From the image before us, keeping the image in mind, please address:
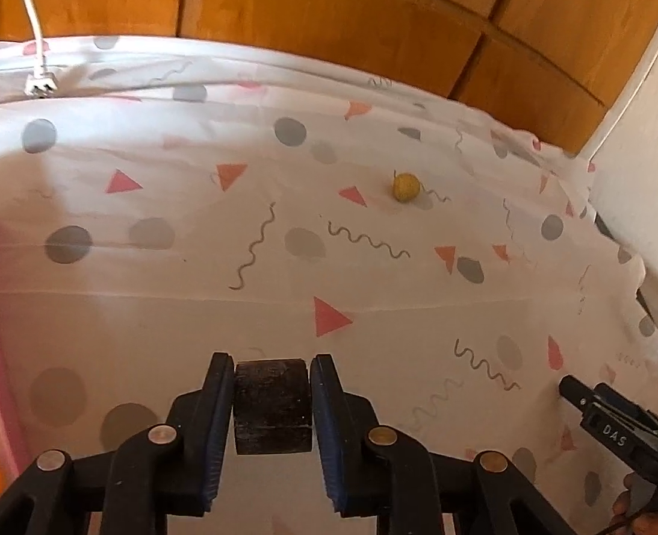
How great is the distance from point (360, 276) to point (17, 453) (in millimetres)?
227

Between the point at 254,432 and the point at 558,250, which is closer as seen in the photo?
the point at 254,432

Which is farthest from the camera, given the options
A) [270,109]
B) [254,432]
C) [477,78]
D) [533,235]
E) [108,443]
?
[477,78]

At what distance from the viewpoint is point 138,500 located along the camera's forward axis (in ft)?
0.16

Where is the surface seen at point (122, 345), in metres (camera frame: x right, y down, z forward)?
(-0.103, 0.040, 0.164)

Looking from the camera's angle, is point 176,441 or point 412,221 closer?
point 176,441

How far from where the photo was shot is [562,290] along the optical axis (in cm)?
35.5

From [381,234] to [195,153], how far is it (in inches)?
6.36

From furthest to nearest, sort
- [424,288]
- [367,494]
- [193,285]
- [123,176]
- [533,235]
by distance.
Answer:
1. [533,235]
2. [424,288]
3. [123,176]
4. [193,285]
5. [367,494]

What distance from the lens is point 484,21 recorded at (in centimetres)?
39.8

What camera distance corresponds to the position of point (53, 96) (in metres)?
0.25

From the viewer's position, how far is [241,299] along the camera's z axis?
8.24 inches

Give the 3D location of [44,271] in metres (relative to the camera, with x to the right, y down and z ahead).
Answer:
(-0.160, 0.002, 0.165)

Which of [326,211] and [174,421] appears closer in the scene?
[174,421]

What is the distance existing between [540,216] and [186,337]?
1.240ft

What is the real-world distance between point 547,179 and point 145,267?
1.721 feet

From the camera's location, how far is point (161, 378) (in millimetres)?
163

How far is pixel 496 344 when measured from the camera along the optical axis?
0.878ft

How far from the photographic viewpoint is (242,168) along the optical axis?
0.916 feet

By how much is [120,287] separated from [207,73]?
0.26m

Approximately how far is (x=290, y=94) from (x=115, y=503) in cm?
33.9

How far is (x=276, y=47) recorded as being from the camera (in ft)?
1.28

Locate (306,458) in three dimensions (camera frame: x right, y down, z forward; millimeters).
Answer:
(-8, 94, 167)
